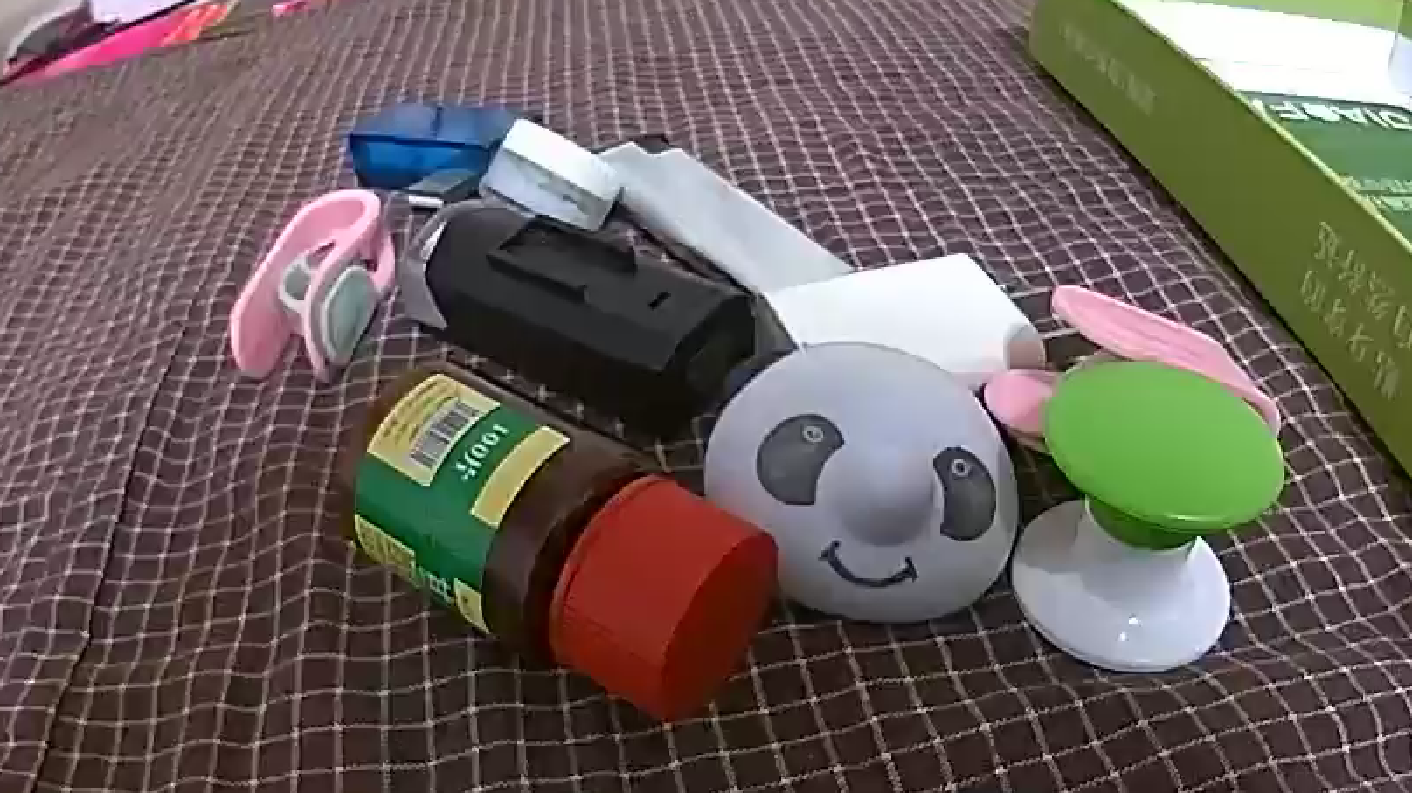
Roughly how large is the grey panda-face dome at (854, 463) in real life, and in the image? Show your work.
Physical span: about 4.4 cm
Edges: (776, 359), (964, 609)
Apparent span = sqrt((964 - 776)^2 + (609 - 359)^2) = 313 px
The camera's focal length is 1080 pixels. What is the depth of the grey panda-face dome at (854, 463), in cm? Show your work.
Depth = focal length * physical span / apparent span = 1080 * 4.4 / 313 = 15.2 cm
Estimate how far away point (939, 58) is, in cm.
30.1
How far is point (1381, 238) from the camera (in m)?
0.160
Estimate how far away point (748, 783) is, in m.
0.132
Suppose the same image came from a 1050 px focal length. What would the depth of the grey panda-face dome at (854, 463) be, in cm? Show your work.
Depth = focal length * physical span / apparent span = 1050 * 4.4 / 313 = 14.8 cm
